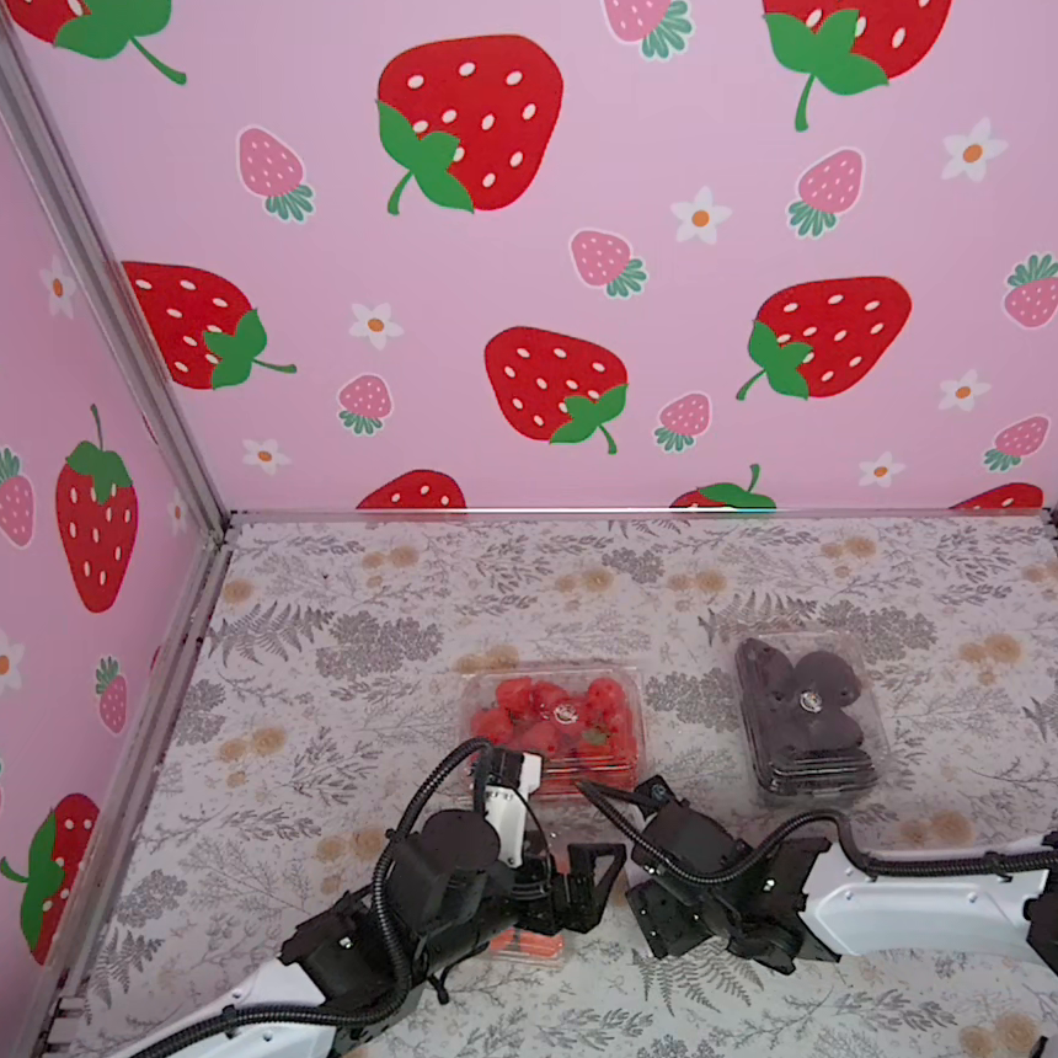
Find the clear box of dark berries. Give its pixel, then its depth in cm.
(812, 732), 95.6 cm
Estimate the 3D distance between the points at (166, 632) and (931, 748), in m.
0.958
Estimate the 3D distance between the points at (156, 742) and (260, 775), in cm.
15.5
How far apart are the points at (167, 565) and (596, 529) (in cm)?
58.5
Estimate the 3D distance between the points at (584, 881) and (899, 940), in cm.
24.0
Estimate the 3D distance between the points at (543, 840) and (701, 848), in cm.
19.5
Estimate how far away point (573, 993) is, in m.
0.844
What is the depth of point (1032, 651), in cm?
110.2
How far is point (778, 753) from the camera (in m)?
0.913
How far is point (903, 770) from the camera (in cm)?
99.3
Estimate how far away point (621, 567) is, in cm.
118.7
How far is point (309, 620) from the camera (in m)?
1.128
